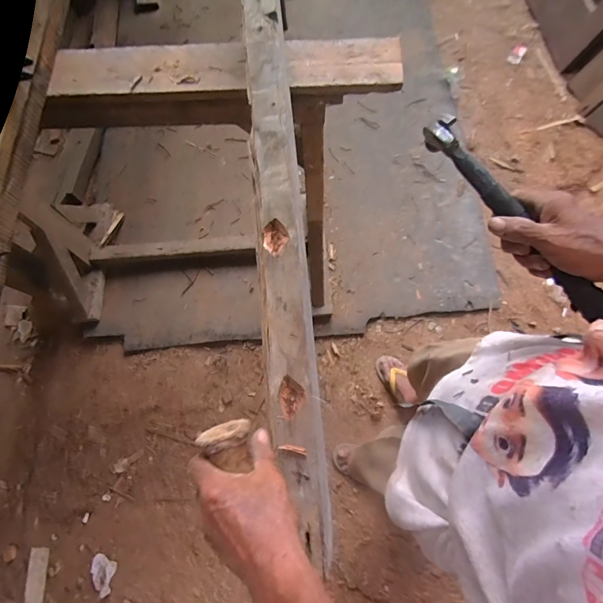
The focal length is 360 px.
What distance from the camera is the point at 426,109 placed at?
1.514 m

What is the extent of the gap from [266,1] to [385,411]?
1101 mm

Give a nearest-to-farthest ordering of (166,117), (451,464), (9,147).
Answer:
(451,464), (9,147), (166,117)

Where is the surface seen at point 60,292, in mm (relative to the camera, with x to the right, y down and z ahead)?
(-790, -29, 1186)

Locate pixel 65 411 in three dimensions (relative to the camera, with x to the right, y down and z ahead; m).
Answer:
(-0.797, 0.370, 1.220)

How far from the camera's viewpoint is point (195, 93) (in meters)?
0.649

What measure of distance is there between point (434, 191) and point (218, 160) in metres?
0.863

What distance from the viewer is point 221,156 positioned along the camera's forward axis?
4.670 ft

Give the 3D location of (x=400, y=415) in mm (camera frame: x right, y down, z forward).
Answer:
(328, 379, 1203)

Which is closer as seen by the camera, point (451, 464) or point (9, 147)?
point (451, 464)

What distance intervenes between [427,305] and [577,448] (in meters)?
1.084

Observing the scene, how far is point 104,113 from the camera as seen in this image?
26.83 inches

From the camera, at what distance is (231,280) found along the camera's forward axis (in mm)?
1299

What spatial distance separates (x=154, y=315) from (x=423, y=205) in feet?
3.584

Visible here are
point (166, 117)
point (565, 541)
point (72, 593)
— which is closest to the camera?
point (565, 541)

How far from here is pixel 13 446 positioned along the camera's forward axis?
1.208m

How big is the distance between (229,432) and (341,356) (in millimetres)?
942

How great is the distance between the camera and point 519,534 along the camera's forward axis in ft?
0.884

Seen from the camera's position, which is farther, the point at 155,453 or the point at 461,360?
the point at 155,453

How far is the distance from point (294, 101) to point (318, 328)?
743 millimetres

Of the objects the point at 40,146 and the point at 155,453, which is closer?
the point at 155,453

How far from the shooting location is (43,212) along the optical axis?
42.77 inches

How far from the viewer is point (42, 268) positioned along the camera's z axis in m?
1.147
